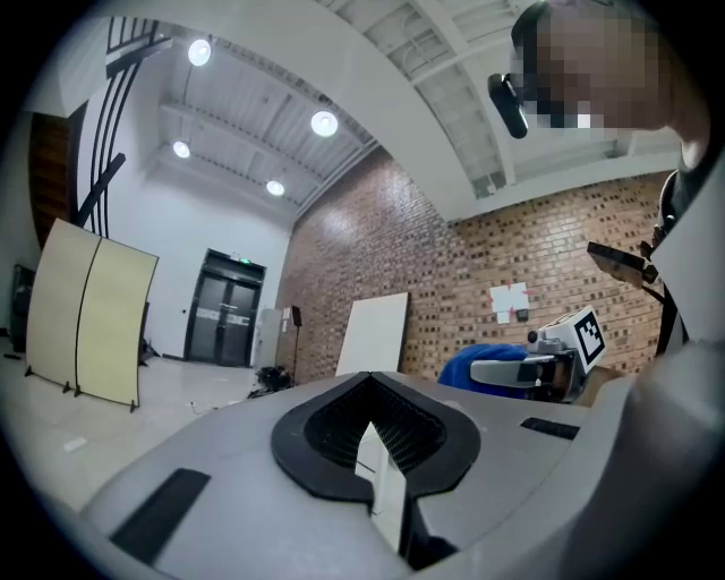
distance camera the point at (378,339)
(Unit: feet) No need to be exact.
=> 6 feet
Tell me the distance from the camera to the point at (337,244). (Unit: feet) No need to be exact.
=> 11 feet
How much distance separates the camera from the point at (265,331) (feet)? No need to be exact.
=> 14 feet
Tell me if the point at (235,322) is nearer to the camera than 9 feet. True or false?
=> False
